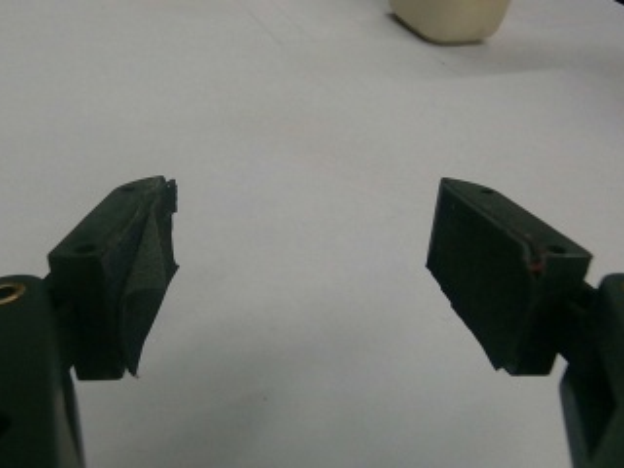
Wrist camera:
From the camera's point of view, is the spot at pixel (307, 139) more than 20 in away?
No.
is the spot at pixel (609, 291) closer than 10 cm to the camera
Yes.
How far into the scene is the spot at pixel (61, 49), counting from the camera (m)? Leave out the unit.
0.241
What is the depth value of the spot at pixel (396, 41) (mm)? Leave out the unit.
350
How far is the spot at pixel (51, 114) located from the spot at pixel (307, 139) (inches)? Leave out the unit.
5.1
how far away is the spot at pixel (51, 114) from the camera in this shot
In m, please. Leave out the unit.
0.198
